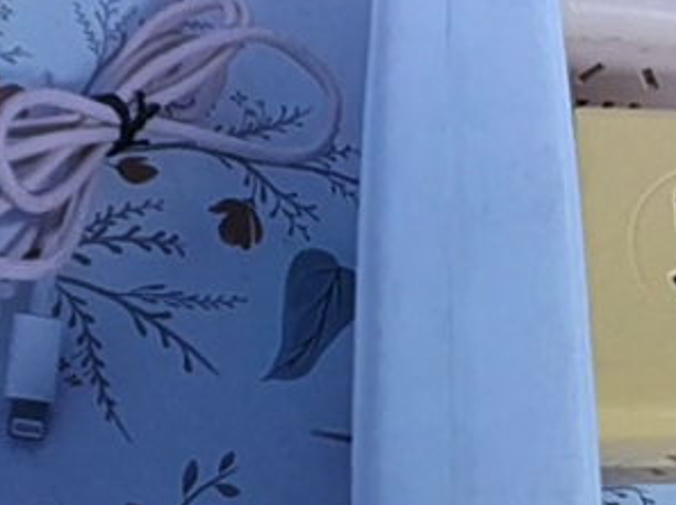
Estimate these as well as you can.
Measured in 3D, the distance from the surface at [499, 378] to the surface at [194, 255] is three inches.
Looking at the surface at [636, 51] and the surface at [460, 285], the one further back is the surface at [636, 51].
Measured from the camera, the surface at [194, 255] is six inches away.
Of the surface at [599, 162] and the surface at [499, 378], the shallower in depth is the surface at [499, 378].
Of the surface at [638, 276] and the surface at [394, 317], nearest the camera position is the surface at [394, 317].
The surface at [636, 51] lies at a distance from the surface at [394, 317] of about four inches.
